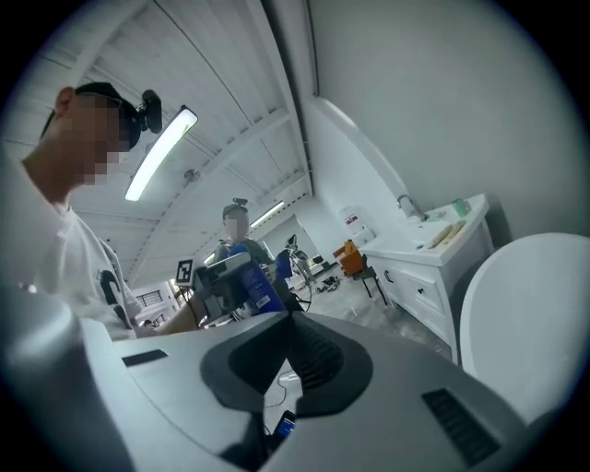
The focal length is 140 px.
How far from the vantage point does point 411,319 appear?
0.97m

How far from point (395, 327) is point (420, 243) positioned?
827 millimetres

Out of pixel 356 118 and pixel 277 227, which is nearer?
pixel 356 118

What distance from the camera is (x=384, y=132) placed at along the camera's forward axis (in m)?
0.88

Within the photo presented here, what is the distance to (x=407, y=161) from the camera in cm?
87.7

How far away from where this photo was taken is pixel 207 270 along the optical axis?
0.869ft

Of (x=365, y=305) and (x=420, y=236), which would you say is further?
(x=365, y=305)

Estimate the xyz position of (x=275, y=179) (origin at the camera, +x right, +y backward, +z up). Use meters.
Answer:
(-0.404, -3.179, 1.528)

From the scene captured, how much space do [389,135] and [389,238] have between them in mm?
903

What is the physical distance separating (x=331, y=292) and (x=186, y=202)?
10.414ft

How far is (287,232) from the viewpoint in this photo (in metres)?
4.38

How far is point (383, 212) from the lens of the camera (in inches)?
57.12

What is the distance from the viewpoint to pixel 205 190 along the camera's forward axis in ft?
7.10

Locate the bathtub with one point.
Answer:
(530, 313)

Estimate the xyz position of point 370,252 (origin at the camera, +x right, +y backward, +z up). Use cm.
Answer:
(67.7, -111.9, -8.1)

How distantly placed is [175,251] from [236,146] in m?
3.13

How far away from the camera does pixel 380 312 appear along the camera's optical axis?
4.531ft

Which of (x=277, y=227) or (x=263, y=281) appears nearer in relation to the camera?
(x=263, y=281)
